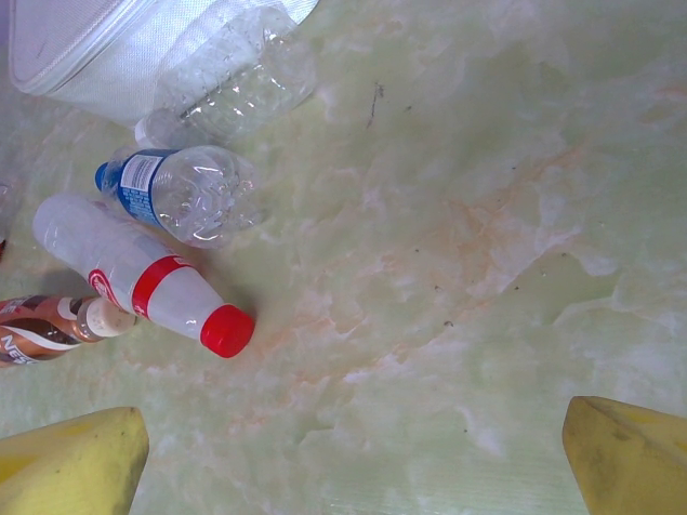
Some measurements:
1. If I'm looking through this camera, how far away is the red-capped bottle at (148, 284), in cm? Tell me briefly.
The camera is separated from the red-capped bottle at (148, 284) by 27.2cm.
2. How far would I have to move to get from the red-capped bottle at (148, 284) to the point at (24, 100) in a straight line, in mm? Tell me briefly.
The red-capped bottle at (148, 284) and the point at (24, 100) sit about 411mm from each other.
